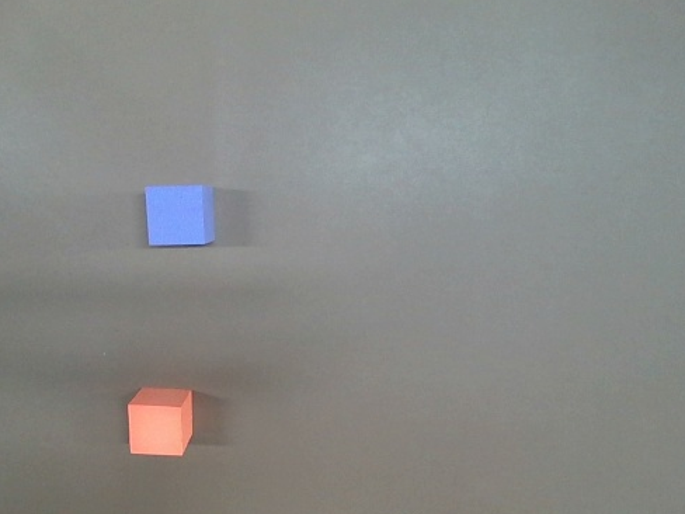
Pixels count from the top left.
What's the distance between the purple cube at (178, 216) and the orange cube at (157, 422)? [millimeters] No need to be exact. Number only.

230

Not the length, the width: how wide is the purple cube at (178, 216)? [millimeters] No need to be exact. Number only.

72

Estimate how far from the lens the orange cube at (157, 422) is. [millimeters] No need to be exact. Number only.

616

